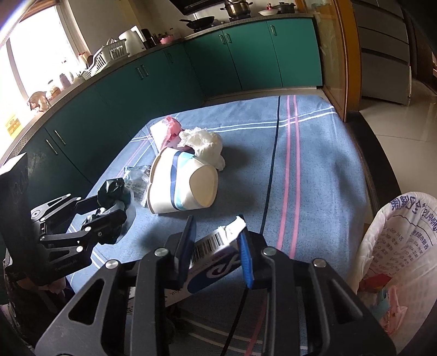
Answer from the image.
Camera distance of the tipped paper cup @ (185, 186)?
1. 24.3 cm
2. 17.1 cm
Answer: 2
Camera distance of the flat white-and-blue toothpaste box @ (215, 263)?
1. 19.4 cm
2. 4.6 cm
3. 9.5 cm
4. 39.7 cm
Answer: 3
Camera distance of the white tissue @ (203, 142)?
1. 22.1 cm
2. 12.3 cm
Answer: 1
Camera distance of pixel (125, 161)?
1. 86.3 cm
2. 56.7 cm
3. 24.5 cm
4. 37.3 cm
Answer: 4
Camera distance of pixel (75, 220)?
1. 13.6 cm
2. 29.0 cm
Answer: 2
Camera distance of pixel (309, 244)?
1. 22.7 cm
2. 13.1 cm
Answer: 2
